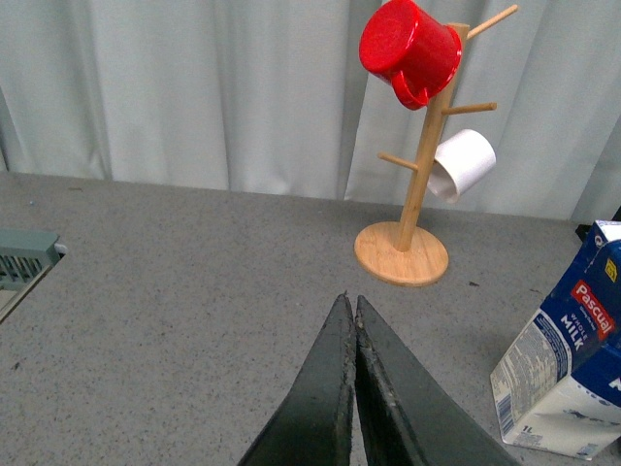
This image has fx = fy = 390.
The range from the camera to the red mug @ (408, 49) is 32.7 centimeters.
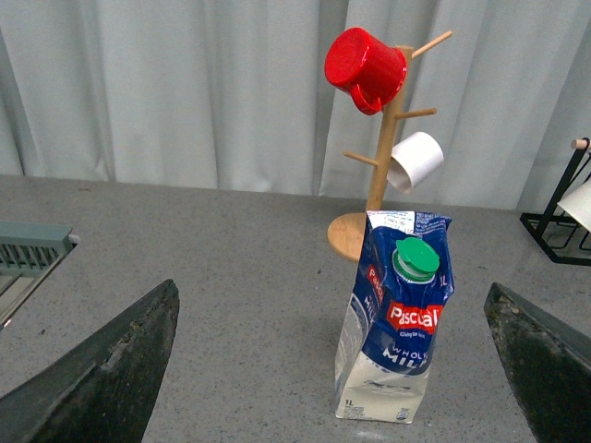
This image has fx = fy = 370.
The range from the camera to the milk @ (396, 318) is 25.3 centimeters.
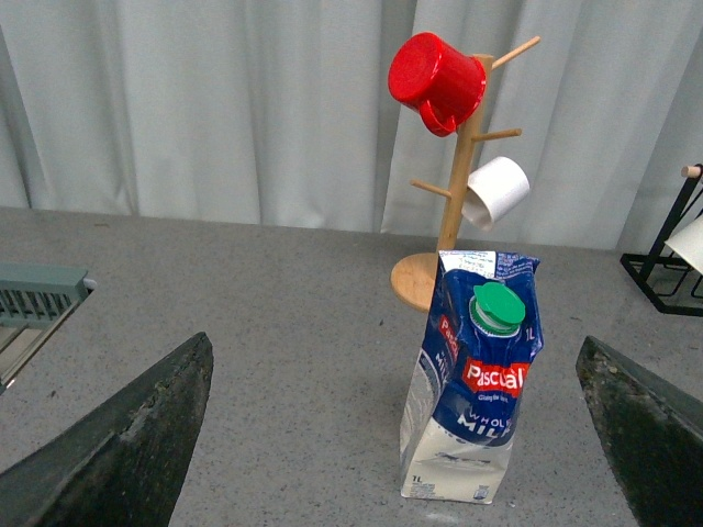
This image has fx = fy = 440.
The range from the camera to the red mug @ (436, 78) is 39.1 centimeters.
